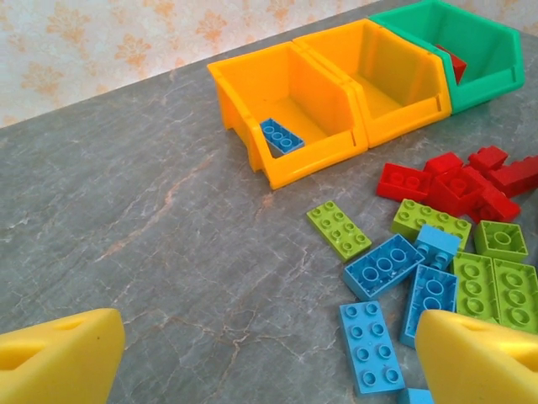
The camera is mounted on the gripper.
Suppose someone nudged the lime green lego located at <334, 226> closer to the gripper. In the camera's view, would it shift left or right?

left

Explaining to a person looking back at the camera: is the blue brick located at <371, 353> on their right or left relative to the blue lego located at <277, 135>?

left

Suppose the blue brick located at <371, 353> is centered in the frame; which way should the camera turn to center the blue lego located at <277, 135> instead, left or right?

left

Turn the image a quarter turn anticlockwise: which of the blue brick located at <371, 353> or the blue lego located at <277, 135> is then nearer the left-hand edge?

the blue lego

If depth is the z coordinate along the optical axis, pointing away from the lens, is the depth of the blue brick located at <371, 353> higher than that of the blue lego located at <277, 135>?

no

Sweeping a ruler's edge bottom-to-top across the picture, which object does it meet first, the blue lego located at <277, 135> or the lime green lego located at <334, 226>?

the lime green lego

